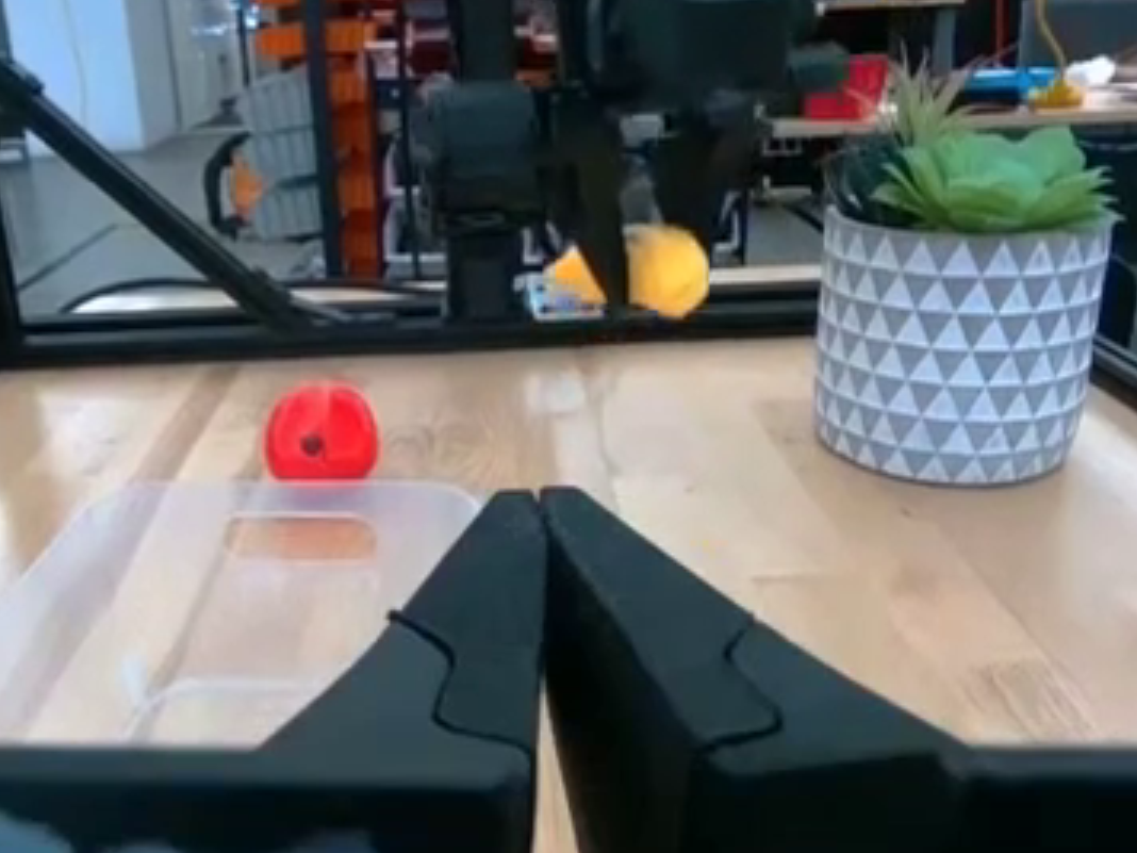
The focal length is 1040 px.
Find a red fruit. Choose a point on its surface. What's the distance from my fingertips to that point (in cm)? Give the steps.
Where the fingertips would meet: at (533, 529), depth ~ 10.9 cm
Red fruit: at (324, 426), depth ~ 52.5 cm
Ahead = object depth - fingertip depth = 52.5 - 10.9 = 41.6 cm
Right of the fingertips ~ -6.5 cm
Down from the fingertips ~ 1.9 cm
Straight-line distance = sqrt(ahead**2 + right**2 + down**2) = sqrt(41.6**2 + (-6.5)**2 + 1.9**2) = 42.1 cm
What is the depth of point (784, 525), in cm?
48.3
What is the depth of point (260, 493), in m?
0.532
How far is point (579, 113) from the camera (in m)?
0.410
